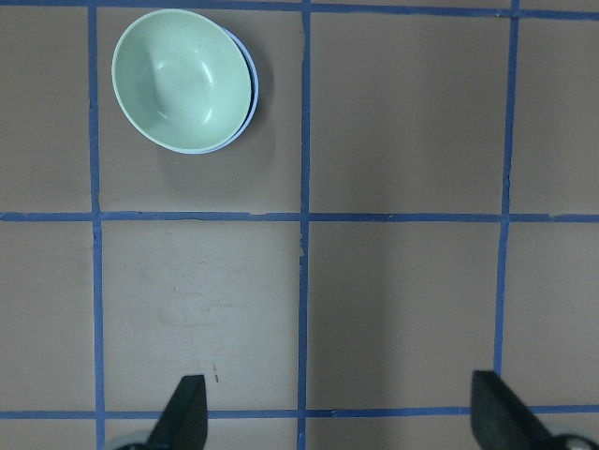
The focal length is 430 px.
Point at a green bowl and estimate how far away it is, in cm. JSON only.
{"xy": [182, 83], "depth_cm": 48.6}
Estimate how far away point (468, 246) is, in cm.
52.4
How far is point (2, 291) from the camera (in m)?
0.51
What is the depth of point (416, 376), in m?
0.53
